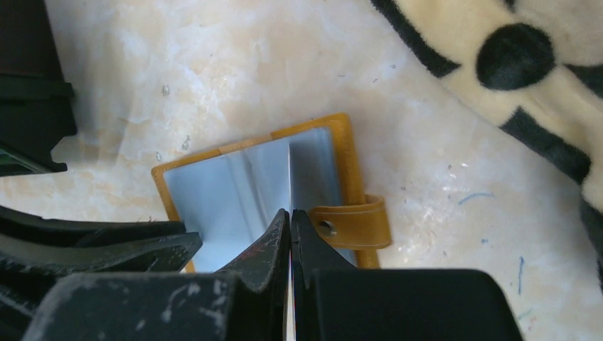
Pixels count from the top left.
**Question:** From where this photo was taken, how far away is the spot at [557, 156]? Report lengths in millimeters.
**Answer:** 142 mm

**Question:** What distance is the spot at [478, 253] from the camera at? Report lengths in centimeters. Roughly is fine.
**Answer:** 18 cm

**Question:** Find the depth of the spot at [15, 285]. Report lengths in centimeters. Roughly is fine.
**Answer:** 12 cm

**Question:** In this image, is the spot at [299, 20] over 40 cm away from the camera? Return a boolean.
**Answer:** False

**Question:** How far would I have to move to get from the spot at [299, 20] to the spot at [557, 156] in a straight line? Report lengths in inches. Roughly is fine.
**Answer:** 6 in

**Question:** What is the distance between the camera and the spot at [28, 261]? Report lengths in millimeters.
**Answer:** 112 mm

